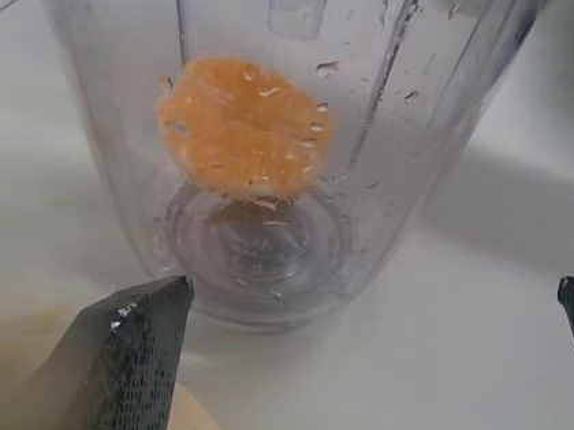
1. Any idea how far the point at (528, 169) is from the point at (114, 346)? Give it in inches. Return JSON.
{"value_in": 10.7}
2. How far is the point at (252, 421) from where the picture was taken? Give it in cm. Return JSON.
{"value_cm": 16.8}
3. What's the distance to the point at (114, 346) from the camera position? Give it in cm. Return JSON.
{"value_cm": 6.7}
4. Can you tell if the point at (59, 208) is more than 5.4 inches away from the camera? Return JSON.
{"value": true}
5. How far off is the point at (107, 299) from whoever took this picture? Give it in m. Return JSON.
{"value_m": 0.082}
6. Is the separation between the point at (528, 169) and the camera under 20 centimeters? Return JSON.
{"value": false}
